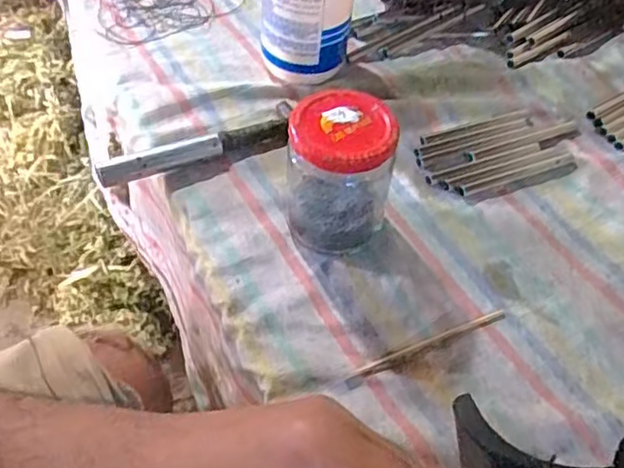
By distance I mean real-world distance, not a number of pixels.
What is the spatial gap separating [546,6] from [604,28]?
2.33 inches

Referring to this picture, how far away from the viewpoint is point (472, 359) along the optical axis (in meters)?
0.386

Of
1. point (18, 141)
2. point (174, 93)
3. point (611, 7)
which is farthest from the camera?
point (18, 141)

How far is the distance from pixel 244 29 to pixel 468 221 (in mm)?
284

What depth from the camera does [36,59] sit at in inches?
42.27

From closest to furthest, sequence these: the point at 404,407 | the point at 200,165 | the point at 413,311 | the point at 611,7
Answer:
the point at 404,407 → the point at 413,311 → the point at 200,165 → the point at 611,7

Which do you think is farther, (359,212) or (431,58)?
(431,58)

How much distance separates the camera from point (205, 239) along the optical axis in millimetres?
437

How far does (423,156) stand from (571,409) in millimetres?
209

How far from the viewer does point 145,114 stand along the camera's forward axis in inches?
20.03

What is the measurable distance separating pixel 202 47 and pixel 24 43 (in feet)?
2.237

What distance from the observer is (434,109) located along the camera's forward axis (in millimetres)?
518

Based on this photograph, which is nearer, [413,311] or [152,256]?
[413,311]

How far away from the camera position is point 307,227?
0.424m

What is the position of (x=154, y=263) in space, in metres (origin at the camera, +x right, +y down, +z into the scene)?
(-0.150, 0.028, 0.603)

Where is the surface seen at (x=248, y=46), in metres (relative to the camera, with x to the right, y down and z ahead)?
(-0.057, -0.168, 0.569)

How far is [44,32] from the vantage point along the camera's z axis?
3.651ft

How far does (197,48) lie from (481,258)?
0.312 metres

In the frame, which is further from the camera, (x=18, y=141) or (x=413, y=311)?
(x=18, y=141)

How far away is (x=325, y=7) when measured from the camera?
47.6cm

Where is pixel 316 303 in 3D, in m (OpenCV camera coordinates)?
(0.003, 0.044, 0.404)

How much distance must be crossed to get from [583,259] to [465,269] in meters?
0.081

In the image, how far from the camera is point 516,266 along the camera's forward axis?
0.430m
